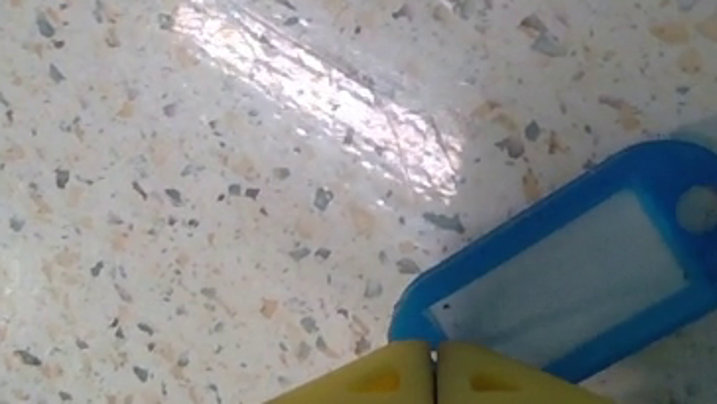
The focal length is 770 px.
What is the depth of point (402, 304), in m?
0.10
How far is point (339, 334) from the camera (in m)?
0.11
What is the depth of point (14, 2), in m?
0.12
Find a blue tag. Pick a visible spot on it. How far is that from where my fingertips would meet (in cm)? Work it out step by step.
Where the fingertips would meet: at (437, 383), depth ~ 9.3 cm
Blue tag: at (649, 241), depth ~ 9.1 cm
Ahead = object depth - fingertip depth = 9.1 - 9.3 = -0.2 cm
Right of the fingertips ~ 2.5 cm
Down from the fingertips ~ -1.7 cm
Straight-line distance = sqrt(ahead**2 + right**2 + down**2) = sqrt((-0.2)**2 + 2.5**2 + (-1.7)**2) = 3.0 cm
